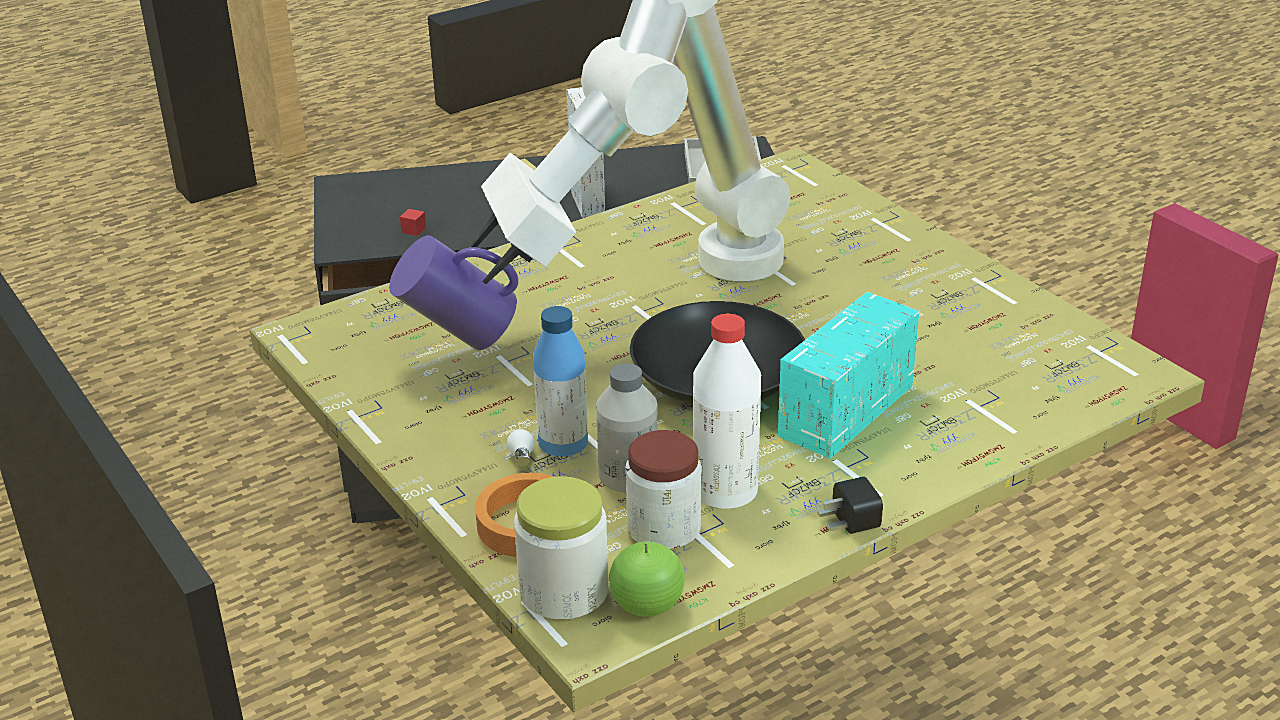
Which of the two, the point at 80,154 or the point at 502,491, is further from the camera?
the point at 80,154

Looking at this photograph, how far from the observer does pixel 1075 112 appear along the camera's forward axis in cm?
407.2

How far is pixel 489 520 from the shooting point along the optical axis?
1498 mm

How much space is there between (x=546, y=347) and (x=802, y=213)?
0.58m

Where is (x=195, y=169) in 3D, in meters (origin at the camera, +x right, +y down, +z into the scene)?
(-1.016, -0.435, 3.701)

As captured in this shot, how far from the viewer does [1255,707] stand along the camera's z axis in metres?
2.37

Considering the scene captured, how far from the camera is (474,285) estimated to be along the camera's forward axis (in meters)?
1.69

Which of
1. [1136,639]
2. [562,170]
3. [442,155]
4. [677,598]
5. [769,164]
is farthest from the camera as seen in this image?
[442,155]

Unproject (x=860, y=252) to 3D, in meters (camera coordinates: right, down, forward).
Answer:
(0.265, -0.129, 1.948)

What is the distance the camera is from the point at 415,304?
66.22 inches

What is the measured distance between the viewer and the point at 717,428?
149.5cm

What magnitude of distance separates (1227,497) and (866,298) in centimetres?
138.1

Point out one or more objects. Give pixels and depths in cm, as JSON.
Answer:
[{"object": "bottle", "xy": [622, 422], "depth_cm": 152.2}, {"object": "mug", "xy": [455, 291], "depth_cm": 167.9}]

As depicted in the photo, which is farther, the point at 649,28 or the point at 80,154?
the point at 80,154

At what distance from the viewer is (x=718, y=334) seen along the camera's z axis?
145.9 centimetres

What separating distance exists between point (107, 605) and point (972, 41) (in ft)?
11.61

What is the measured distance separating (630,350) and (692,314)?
10.9 cm

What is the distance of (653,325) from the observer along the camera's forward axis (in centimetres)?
175.1
